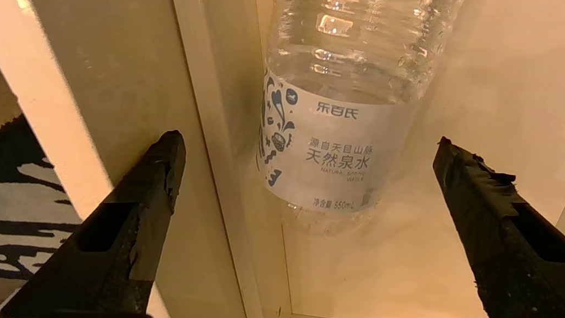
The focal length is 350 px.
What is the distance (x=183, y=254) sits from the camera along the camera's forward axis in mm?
144

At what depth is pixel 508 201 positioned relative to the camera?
93 millimetres

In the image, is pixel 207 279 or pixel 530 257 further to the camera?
pixel 207 279

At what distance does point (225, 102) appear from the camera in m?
0.16

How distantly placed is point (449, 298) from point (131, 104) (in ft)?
1.00

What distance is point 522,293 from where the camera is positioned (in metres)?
0.08

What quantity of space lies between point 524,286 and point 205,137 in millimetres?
132

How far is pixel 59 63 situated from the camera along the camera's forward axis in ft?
0.28

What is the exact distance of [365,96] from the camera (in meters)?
0.14

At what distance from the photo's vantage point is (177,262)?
13.9 cm

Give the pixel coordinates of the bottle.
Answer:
[342,133]

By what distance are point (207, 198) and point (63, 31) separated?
0.335 ft

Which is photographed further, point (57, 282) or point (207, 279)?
point (207, 279)

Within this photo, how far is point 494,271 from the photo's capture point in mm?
88

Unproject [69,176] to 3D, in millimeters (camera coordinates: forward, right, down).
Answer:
(104, -64, 5)

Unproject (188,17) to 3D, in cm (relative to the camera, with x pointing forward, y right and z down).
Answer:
(13.8, -3.7, -5.5)

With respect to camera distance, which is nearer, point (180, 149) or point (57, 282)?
point (57, 282)
